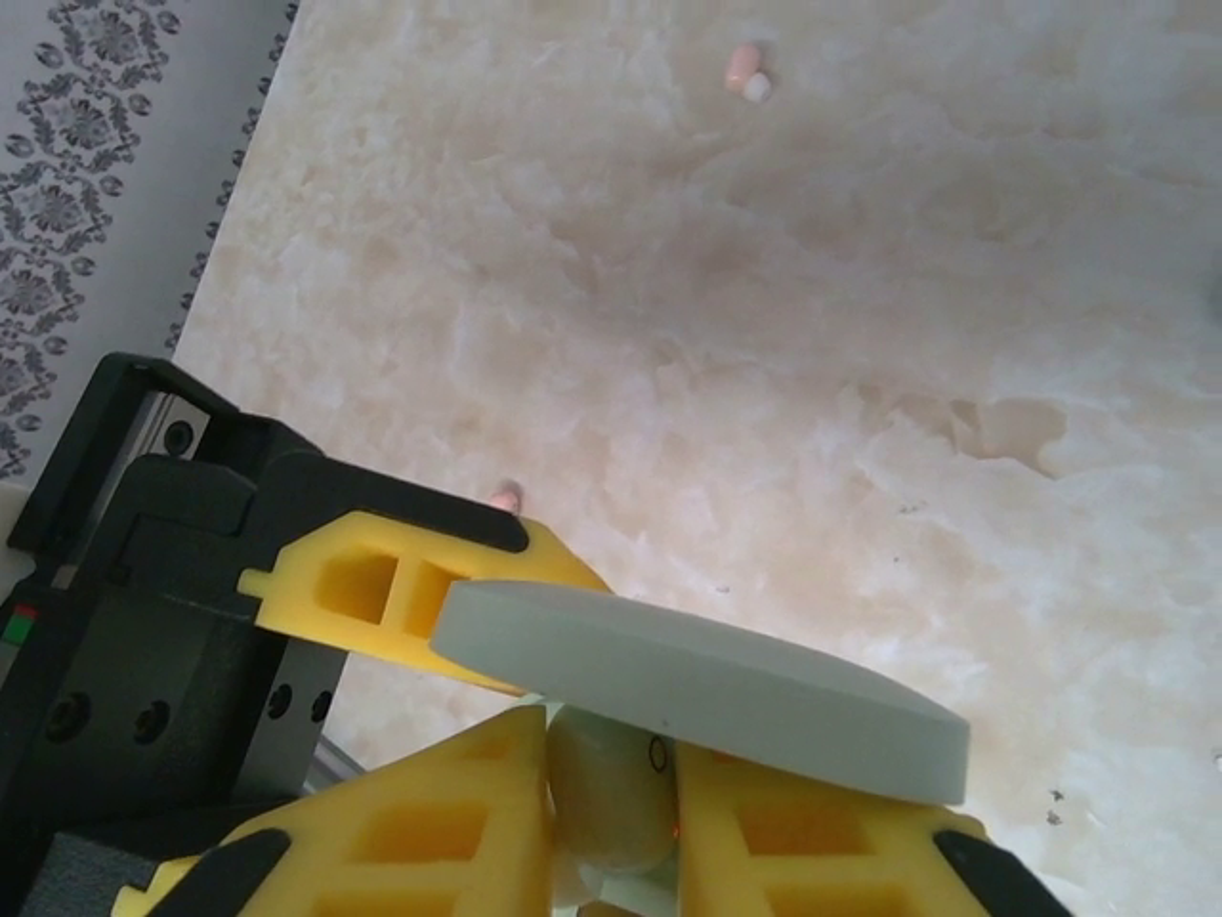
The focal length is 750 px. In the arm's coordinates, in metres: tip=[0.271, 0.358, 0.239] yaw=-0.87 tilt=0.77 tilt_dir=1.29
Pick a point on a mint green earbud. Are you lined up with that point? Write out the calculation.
Mint green earbud: at (611, 793)
Where the gripper would land if lowered vertically: (892, 642)
Error right in the picture ≈ 0.007 m, after correcting for the viewing angle (in raw pixels, the point is left of the landing spot)
Error up in the picture ≈ -0.002 m
Picture right, in the arm's axes = (cos(yaw), sin(yaw)) = (cos(-0.87), sin(-0.87)) = (0.645, -0.764)
Picture up, in the arm's axes = (-sin(yaw), cos(yaw)) = (0.764, 0.645)
Move = error right · picture right + error up · picture up = 0.007 · (0.645, -0.764) + (-0.002) · (0.764, 0.645) = (0.003, -0.007) m
Target = tip + move = (0.271, 0.358) + (0.003, -0.007) = (0.274, 0.351) m
Length of the move = √(0.003² + (-0.007)²) = 0.008 m
Lined up (within 0.02 m)? 0.008 < 0.02, so yes
